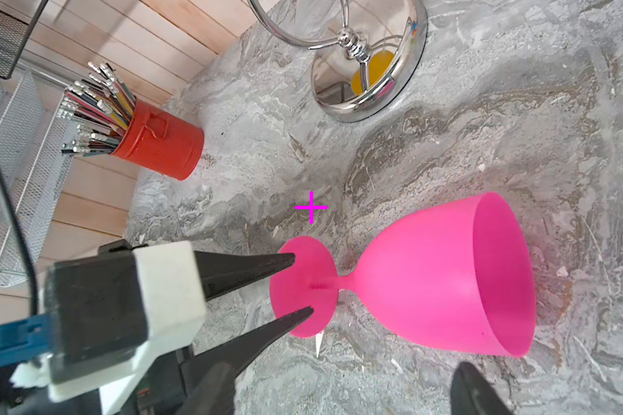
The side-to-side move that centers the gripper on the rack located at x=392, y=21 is 6 cm to the right.
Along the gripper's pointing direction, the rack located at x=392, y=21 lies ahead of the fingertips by 34 cm.
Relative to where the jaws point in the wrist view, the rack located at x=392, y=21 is 3 cm up.
